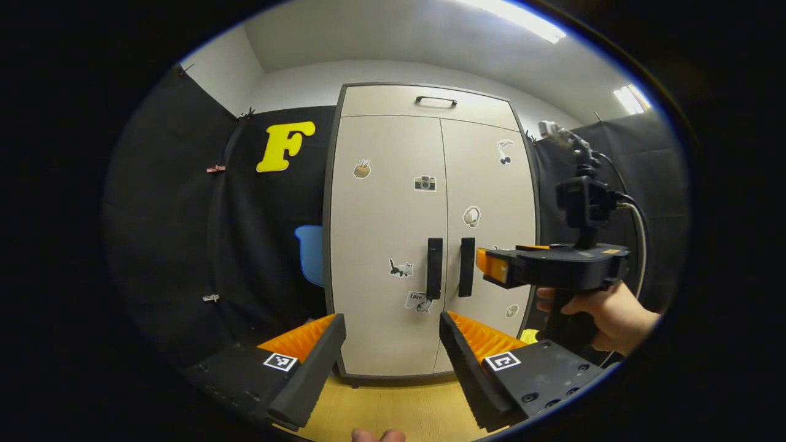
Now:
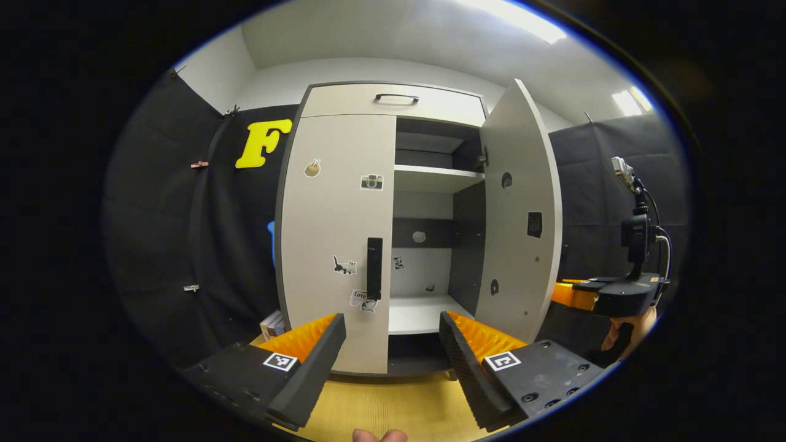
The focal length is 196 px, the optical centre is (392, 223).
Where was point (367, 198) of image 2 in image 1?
[421, 199]
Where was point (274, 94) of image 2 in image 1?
[288, 97]
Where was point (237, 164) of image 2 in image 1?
[258, 168]
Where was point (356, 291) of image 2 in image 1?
[412, 293]
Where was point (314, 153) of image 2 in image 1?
[361, 153]
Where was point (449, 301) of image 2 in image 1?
hidden
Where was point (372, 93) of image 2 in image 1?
[411, 95]
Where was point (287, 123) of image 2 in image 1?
[310, 125]
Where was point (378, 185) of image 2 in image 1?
[431, 186]
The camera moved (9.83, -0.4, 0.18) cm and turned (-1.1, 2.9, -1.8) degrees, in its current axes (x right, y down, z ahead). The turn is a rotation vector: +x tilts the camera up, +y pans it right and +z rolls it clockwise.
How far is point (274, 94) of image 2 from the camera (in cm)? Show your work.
Same point in image 1: (288, 97)
Lens distortion: too large to triangulate
Estimated depth ~ 77.0 cm
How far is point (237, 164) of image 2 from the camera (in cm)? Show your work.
Same point in image 1: (258, 168)
Lens distortion: too large to triangulate
Estimated depth ~ 71.3 cm
